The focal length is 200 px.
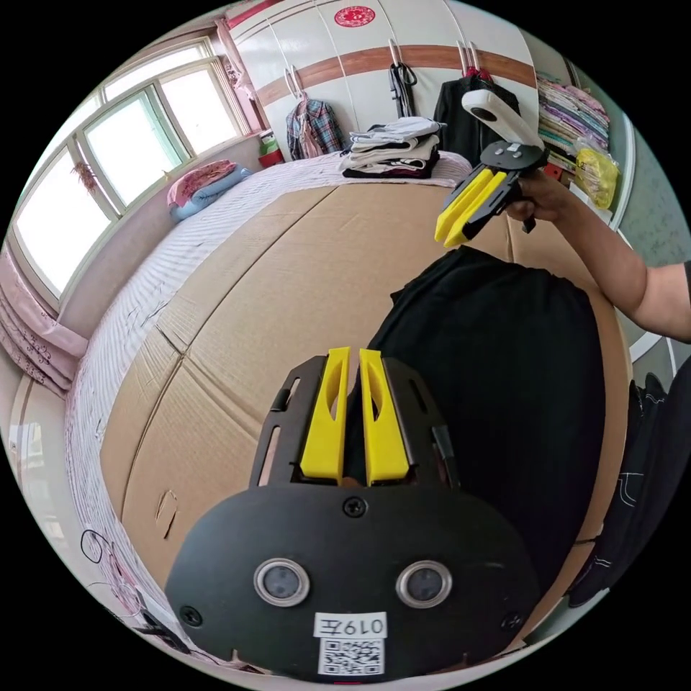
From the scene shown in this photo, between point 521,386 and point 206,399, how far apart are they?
452 millimetres

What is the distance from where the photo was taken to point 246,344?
1.045 ft

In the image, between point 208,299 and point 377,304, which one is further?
point 208,299

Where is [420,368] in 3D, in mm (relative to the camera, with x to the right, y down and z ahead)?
(81, 22, 221)

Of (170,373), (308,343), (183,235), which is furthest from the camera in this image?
(183,235)

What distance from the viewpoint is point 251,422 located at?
0.821 ft

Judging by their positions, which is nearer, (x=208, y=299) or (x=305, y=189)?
(x=208, y=299)

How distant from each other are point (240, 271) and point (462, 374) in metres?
0.514

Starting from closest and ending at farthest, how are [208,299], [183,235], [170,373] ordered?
[170,373] → [208,299] → [183,235]

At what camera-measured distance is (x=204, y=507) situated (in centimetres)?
19.9

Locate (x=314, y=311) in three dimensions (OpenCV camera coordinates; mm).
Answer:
(-54, -60, 316)

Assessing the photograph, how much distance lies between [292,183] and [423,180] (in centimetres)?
66.3

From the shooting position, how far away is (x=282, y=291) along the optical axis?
0.361 meters

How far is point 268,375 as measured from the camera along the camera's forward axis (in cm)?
27.9

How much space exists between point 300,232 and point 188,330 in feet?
1.206

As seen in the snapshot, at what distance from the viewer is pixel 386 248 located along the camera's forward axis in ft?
1.164

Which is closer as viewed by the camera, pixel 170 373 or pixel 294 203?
pixel 170 373

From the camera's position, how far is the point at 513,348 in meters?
0.202

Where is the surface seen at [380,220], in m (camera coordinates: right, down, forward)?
(0.073, -0.297, 0.411)

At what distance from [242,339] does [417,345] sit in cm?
28.3

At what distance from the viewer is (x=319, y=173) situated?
817mm

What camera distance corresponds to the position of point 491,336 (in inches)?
8.55

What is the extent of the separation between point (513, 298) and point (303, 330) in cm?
31.8
